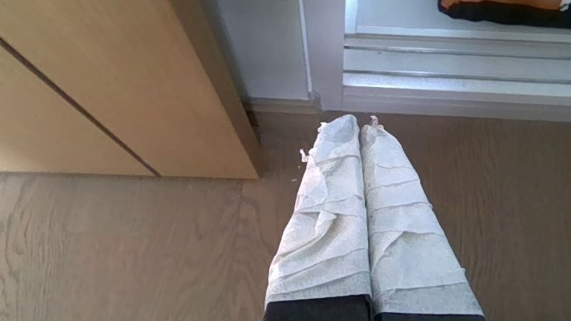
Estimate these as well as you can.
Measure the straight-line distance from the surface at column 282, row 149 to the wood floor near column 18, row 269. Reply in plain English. Straight line: 43.4 cm.
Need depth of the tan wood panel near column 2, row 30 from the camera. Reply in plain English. Depth: 38.4 cm.
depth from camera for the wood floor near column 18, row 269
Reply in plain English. Roughly 74.0 cm from the viewpoint.
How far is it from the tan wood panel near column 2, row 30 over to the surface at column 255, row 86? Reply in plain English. Best guess: 35.7 cm.
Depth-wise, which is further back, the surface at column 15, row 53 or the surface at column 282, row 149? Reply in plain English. Looks like the surface at column 282, row 149.
